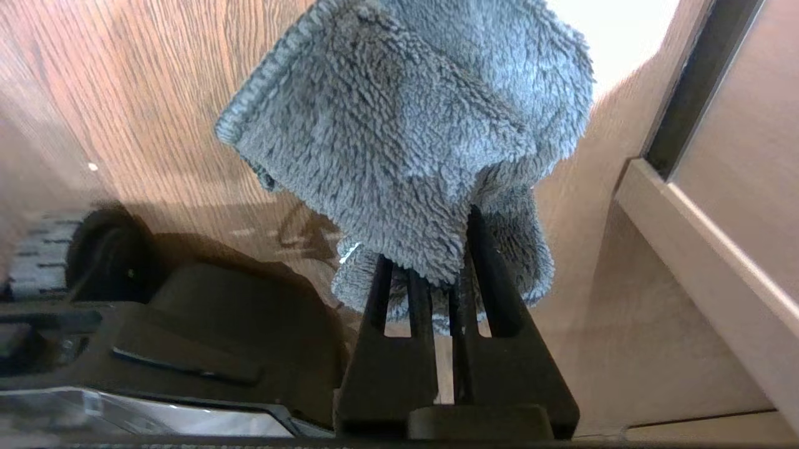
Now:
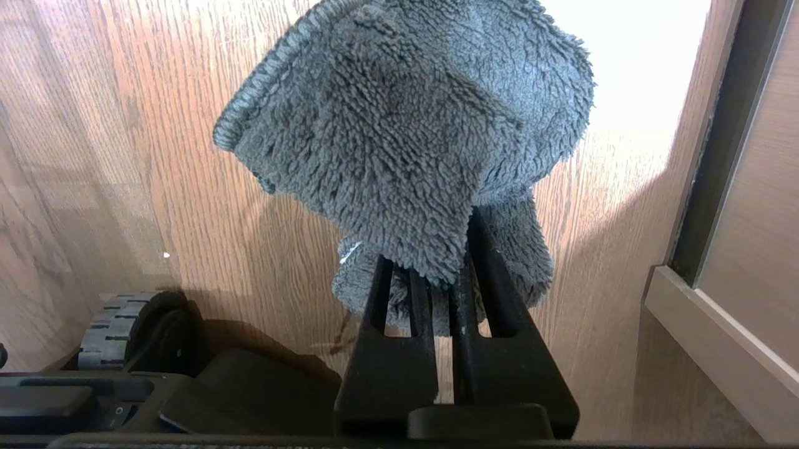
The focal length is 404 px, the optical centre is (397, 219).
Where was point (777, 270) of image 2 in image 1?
[760, 167]
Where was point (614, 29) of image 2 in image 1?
out of view
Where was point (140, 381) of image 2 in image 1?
[85, 312]
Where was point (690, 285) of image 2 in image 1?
[664, 180]
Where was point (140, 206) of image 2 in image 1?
[42, 109]
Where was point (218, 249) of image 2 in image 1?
[153, 157]
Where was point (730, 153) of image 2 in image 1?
[735, 31]
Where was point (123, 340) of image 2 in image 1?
[60, 267]
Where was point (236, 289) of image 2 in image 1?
[184, 200]
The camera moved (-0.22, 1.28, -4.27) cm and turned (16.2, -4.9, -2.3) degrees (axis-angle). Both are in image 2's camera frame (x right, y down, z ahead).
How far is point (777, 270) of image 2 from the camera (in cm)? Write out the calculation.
Match in image 1: (760, 167)
Lens distortion: too large to triangulate
Depth by eye: about 33.7 cm
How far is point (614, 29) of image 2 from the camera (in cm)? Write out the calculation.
Match in image 1: out of view, so can't triangulate
Depth by eye: about 39.7 cm
